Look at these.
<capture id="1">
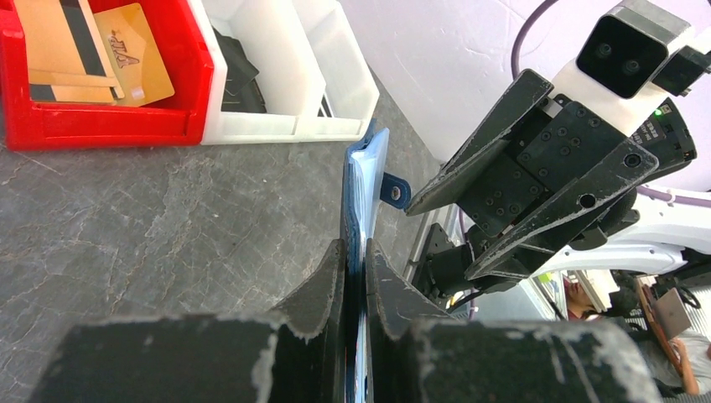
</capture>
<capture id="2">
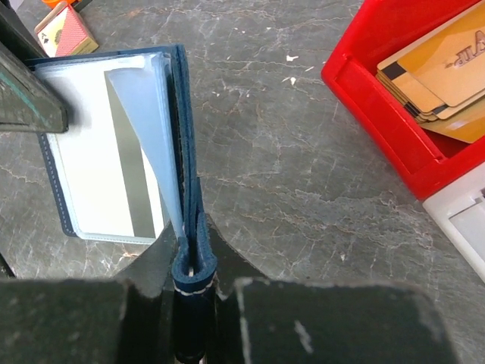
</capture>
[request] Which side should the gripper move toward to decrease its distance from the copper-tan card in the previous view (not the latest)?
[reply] left
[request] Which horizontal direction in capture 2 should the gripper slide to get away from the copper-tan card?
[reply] left
